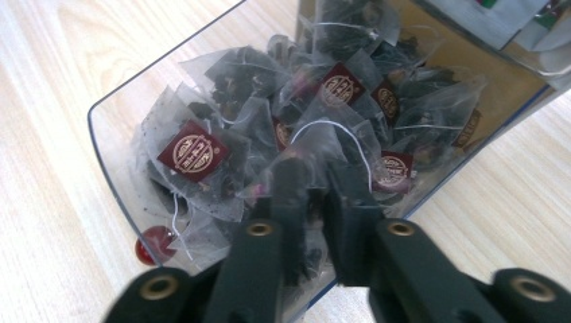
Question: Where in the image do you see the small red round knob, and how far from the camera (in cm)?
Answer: (x=151, y=244), 12.7 centimetres

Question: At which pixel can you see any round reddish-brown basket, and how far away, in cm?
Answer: I don't see any round reddish-brown basket in this image.

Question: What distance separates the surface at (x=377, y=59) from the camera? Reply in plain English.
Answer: I'd estimate 14.7 centimetres.

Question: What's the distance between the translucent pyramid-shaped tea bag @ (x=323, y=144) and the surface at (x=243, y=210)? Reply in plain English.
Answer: That's roughly 4.3 centimetres.

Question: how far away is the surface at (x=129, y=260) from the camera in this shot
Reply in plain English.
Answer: The surface at (x=129, y=260) sits about 15.9 centimetres away.

